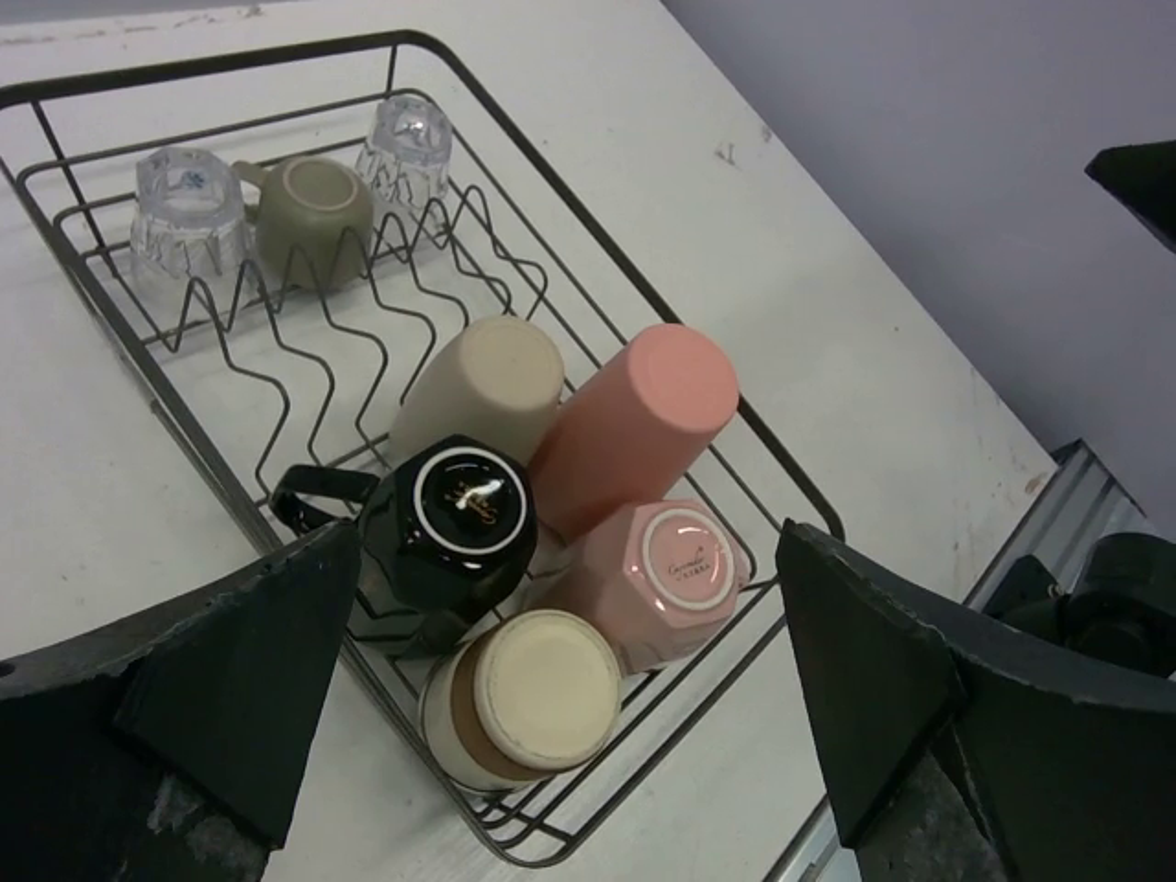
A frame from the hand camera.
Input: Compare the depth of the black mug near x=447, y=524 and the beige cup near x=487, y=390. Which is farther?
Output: The beige cup.
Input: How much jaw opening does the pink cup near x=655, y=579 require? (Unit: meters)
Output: About 0.074 meters.
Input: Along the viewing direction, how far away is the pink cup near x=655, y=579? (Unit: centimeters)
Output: About 31.0 centimeters.
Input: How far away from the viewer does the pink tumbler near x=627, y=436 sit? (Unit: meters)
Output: About 0.344 meters.
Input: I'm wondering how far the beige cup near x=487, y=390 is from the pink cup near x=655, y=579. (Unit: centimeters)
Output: About 11.2 centimeters.
